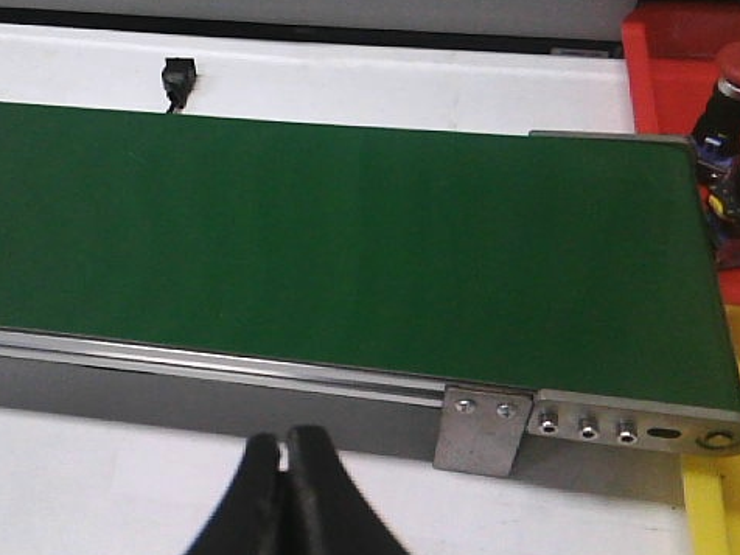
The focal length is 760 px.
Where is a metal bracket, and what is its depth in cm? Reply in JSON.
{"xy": [482, 426], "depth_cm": 31.2}
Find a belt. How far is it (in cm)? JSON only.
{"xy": [255, 241], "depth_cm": 35.1}
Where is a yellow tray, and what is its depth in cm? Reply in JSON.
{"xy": [737, 549], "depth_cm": 31.3}
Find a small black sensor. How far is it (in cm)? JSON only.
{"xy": [178, 80], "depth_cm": 53.2}
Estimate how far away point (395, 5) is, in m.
0.535
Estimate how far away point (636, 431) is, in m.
0.291
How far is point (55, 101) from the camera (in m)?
0.546
